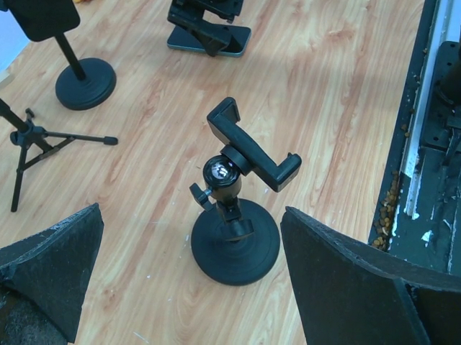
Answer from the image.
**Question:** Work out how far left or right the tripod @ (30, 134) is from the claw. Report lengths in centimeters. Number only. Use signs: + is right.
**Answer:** -23.4

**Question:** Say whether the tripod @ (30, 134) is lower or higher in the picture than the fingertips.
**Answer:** higher

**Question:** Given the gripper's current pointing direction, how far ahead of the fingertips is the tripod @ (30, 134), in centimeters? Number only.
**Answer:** 24.4

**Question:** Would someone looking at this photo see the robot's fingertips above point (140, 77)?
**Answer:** no

